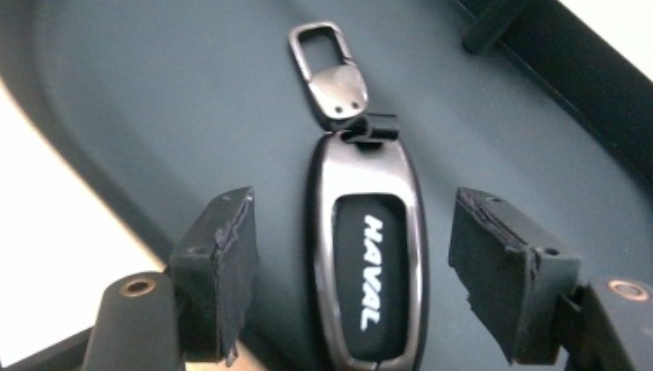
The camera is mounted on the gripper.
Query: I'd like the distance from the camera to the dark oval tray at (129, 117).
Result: 14.0 cm
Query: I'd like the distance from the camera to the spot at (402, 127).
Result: 15.0 cm
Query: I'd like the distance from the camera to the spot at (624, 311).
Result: 5.8 cm
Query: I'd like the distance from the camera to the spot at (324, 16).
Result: 15.7 cm
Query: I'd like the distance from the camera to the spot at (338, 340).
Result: 10.1 cm
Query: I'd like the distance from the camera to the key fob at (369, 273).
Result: 10.8 cm
